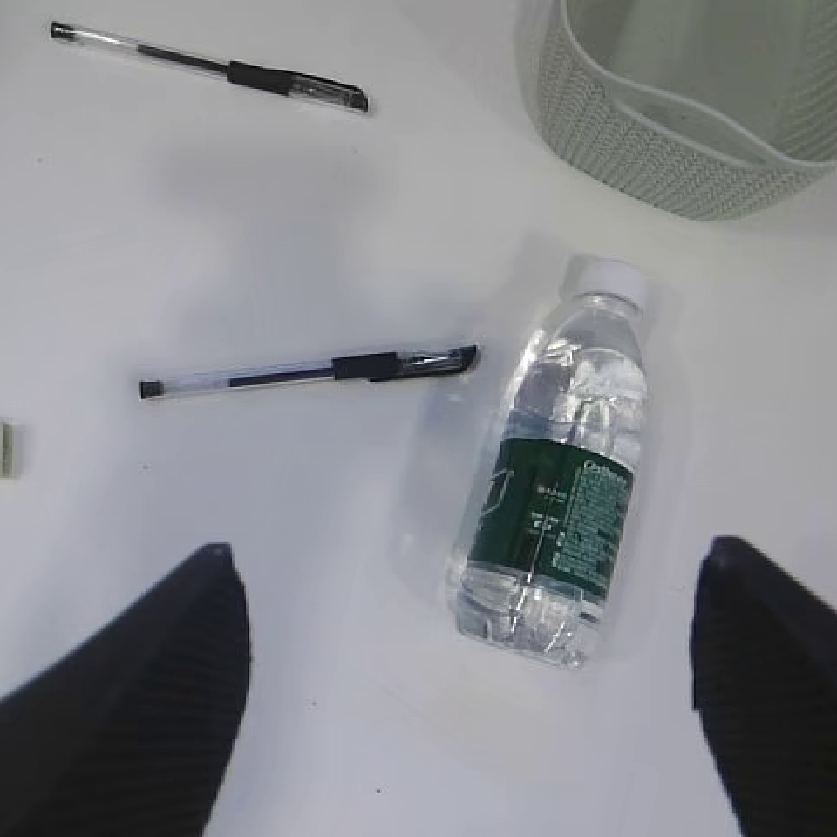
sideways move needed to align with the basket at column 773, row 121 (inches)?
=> 6.9 right
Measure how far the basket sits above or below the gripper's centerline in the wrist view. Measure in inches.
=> 0.4 up
